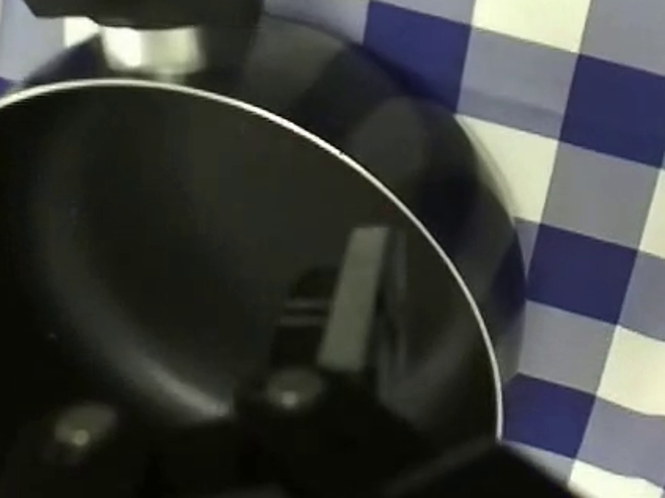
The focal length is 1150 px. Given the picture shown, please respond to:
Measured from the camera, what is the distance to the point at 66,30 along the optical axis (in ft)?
1.669

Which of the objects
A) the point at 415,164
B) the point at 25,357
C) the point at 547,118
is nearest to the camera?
the point at 415,164

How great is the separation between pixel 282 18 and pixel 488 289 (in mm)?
149

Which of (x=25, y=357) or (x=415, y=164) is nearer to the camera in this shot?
(x=415, y=164)

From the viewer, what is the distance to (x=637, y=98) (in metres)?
0.448

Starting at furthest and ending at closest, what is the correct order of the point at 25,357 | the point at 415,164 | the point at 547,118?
the point at 25,357, the point at 547,118, the point at 415,164

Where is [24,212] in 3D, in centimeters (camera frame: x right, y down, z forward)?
(-13.3, -1.7, 53.1)

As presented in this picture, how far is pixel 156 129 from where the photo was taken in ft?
1.692

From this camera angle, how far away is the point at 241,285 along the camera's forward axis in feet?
1.808

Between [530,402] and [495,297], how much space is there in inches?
5.45

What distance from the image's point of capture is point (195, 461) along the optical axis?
0.384 ft

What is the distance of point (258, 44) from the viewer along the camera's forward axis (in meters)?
0.420

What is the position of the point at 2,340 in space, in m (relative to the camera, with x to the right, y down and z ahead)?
(-0.144, 0.039, 0.545)

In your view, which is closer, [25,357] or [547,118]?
[547,118]

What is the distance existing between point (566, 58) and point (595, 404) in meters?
0.173

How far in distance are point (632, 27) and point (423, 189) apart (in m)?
0.111

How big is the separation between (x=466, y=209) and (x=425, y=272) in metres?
0.068

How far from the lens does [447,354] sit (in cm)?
49.1

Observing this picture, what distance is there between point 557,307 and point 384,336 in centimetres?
39.0

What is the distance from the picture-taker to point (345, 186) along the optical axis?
503 millimetres

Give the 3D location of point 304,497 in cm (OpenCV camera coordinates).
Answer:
(-0.2, 2.2, 10.9)

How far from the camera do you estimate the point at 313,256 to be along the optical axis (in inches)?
20.85
